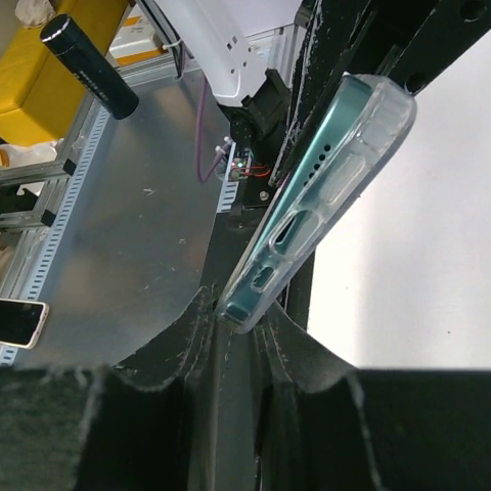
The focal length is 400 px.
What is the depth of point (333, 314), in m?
0.467
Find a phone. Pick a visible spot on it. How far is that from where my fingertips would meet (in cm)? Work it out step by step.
Where the fingertips would meet: at (235, 295), depth: about 14.9 cm
Phone: at (13, 322), depth: about 67.0 cm
Forward = object depth - fingertip depth = 67.0 - 14.9 = 52.1 cm
Right of the fingertips: about -38.0 cm
Down from the fingertips: about 10.8 cm
Straight-line distance = sqrt(forward^2 + right^2 + down^2) = sqrt(52.1^2 + (-38.0)^2 + 10.8^2) = 65.4 cm
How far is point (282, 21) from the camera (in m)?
0.737
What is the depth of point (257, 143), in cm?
56.3
